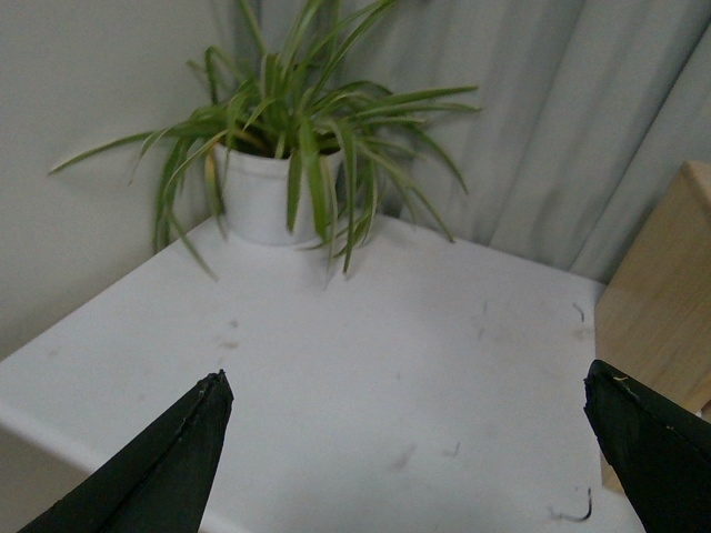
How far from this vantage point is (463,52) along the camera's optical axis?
519 mm

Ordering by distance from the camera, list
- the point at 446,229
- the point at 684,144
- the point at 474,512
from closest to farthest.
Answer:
the point at 474,512, the point at 684,144, the point at 446,229

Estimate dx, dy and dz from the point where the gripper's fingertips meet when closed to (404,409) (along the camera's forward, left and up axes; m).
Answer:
(0.312, -0.037, -0.106)

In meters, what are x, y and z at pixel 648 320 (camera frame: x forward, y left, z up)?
(0.397, -0.264, -0.043)

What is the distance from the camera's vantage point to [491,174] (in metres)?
0.59

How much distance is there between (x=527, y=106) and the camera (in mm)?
531

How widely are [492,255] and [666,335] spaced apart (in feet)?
0.99

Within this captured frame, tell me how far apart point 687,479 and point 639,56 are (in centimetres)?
52.5

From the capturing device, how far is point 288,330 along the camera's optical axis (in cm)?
47.4

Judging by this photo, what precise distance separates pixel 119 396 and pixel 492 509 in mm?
325

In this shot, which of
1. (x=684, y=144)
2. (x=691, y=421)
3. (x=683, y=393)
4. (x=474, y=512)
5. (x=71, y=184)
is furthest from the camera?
(x=684, y=144)

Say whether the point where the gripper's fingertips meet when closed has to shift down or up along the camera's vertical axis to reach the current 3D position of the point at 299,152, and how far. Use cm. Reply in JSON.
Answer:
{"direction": "up", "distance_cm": 14.9}

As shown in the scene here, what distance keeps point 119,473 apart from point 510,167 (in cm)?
58.7

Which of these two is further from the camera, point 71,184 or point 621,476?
point 71,184

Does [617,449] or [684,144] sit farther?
[684,144]

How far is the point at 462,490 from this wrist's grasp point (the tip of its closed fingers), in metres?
0.31

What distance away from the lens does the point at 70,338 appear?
1.392 ft

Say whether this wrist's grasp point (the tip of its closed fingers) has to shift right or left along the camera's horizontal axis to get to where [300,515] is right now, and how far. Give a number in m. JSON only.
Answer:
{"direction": "left", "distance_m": 0.050}

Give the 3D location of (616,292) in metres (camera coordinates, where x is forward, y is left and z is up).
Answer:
(0.511, -0.302, -0.023)

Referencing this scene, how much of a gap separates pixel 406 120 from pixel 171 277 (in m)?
0.34

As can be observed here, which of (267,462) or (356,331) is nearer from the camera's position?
(267,462)

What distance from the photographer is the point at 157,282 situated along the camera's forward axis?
0.50 meters

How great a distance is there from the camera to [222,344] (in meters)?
0.45

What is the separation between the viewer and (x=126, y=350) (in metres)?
0.42

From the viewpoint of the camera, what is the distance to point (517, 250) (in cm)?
64.3

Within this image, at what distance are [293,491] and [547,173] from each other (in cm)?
47.1

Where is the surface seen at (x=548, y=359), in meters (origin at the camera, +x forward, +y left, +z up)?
(0.490, -0.214, -0.096)
